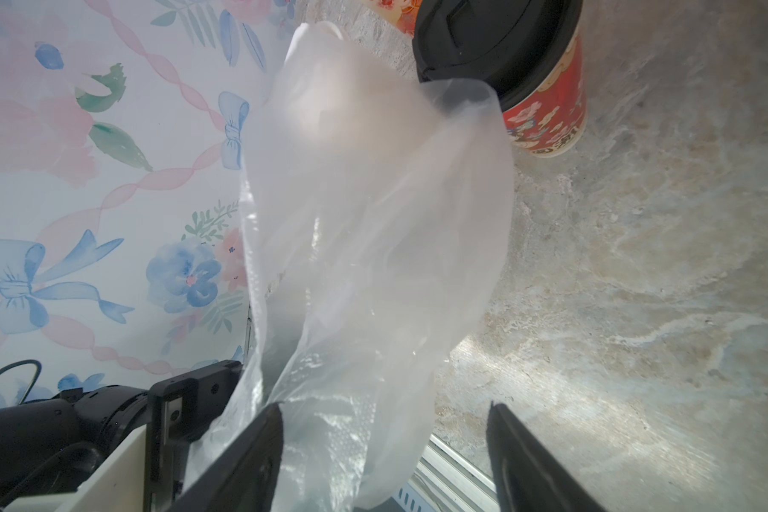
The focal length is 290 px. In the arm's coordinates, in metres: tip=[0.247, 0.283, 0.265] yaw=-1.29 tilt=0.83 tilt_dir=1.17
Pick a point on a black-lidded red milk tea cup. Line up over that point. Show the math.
Black-lidded red milk tea cup: at (510, 54)
Spot straight below the gripper: (557, 316)
Offset right in the image ≈ 0.016 m (measured in the arm's xy plane; from this camera angle, the point appears left of the landing spot)
Offset up in the image ≈ 0.144 m
Image right, in the arm's axes = (cos(yaw), sin(yaw)) = (cos(-1.29), sin(-1.29)) = (0.277, -0.961)
Image up, in the arm's axes = (-sin(yaw), cos(yaw)) = (0.961, 0.277)
Move = offset right · image right + offset up · image up = 0.016 · (0.277, -0.961) + 0.144 · (0.961, 0.277) = (0.143, 0.025) m
Goal = tip + move = (0.247, 0.283) + (0.143, 0.025) = (0.390, 0.308) m
Length of the move = √(0.143² + 0.025²) = 0.145 m
Lined up before moving (within 0.02 m)? 0.145 ≥ 0.02, so no
